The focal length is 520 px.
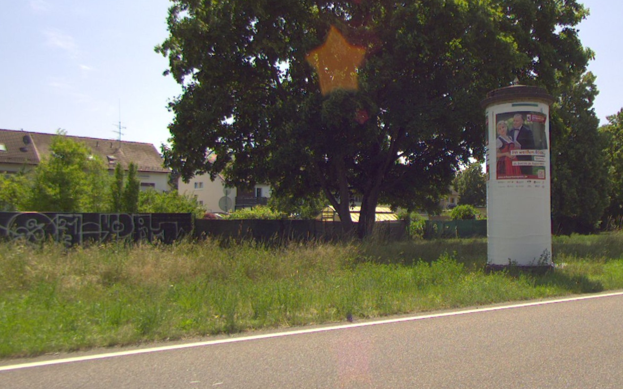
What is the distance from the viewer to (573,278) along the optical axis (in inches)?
371

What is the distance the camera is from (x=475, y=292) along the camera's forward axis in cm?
821

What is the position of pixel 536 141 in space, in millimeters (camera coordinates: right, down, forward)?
(4999, -1137, 11148)

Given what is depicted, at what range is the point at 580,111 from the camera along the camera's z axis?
41.8 meters

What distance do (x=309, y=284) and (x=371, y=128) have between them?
28.7 feet

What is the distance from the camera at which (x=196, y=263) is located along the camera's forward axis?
419 inches

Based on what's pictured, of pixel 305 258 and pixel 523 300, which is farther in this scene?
pixel 305 258

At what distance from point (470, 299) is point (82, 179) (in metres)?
21.3

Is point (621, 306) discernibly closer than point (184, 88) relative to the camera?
Yes

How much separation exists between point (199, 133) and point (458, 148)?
1126 cm

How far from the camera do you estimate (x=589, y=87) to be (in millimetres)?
43177

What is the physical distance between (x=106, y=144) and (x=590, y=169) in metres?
48.4

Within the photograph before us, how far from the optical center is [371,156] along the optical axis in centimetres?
2285

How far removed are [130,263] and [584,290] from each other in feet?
27.5

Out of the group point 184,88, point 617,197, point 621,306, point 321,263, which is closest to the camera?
point 621,306

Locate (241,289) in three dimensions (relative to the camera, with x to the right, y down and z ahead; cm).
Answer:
(-108, 145, 844)

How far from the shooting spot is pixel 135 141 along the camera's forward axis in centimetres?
6221

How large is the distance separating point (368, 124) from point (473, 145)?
9137 mm

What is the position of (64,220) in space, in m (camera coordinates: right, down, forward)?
(-9.28, 0.95, 20.85)

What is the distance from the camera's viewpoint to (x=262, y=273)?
9967 millimetres

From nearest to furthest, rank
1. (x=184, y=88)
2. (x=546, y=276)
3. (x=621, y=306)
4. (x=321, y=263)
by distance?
(x=621, y=306)
(x=546, y=276)
(x=321, y=263)
(x=184, y=88)

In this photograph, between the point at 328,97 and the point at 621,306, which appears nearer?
the point at 621,306

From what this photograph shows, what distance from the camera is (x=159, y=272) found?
1013 cm
